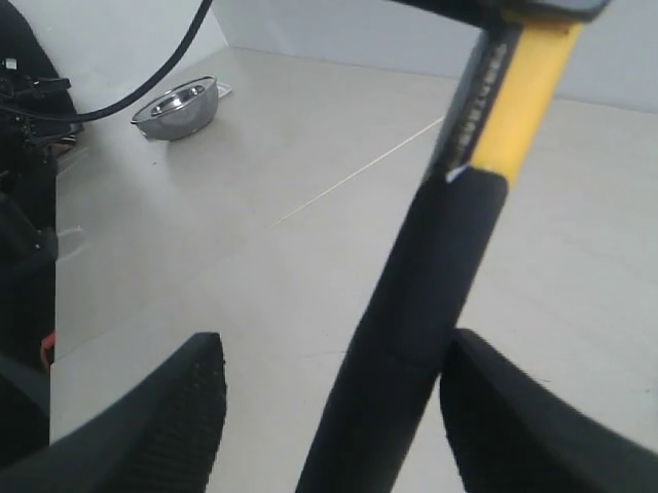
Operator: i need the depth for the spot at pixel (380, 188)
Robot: 63.5 cm
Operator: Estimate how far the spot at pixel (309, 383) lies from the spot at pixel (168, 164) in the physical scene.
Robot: 71.9 cm
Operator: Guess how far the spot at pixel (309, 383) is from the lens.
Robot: 42.7 cm
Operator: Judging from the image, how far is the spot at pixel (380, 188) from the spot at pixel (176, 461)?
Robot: 56.3 cm
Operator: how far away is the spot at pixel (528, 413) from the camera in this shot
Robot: 8.0 cm
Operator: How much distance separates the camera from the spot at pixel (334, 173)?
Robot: 71.5 cm
